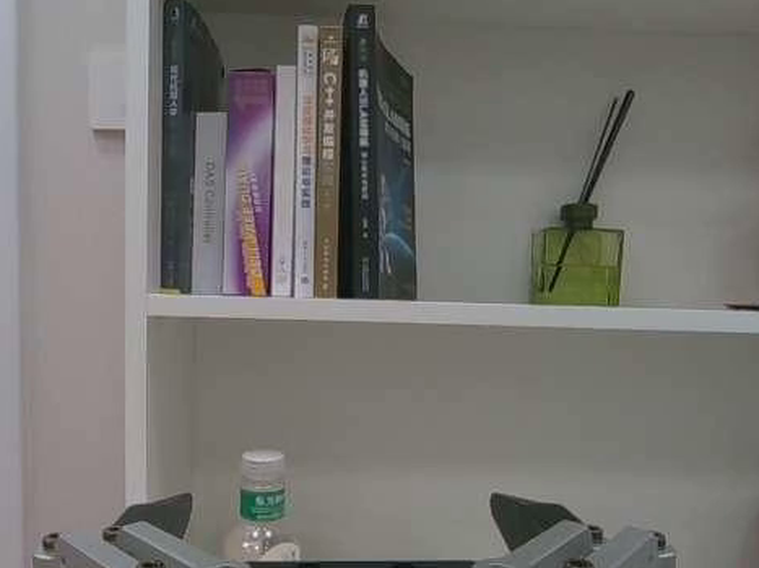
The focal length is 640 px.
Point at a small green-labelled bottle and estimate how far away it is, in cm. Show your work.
Location: (576, 257)
Edges: (531, 252), (621, 255)
Apparent span = sqrt((621 - 531)^2 + (255 - 252)^2) = 90 px
Physical span ≈ 9.9 cm
Distance from the camera = focal length * physical span / apparent span = 640 * 9.9 / 90 = 70.4 cm
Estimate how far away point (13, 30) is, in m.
0.731
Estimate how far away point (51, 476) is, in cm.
79.0
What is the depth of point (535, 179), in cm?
75.2
